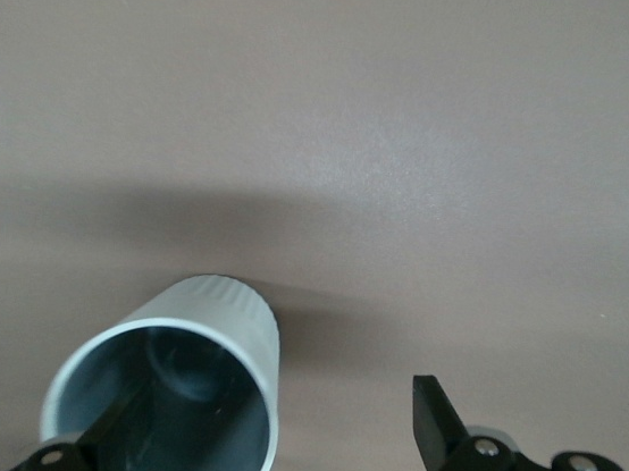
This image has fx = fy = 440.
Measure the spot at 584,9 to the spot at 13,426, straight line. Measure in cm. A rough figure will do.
About 38 cm

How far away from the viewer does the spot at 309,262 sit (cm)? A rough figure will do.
About 24 cm

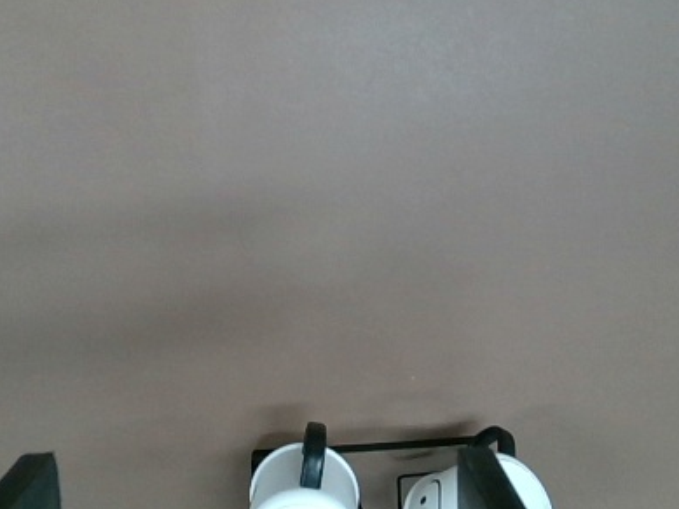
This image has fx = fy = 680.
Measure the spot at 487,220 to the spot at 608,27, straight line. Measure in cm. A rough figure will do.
About 20 cm

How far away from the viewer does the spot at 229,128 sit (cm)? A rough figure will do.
About 59 cm

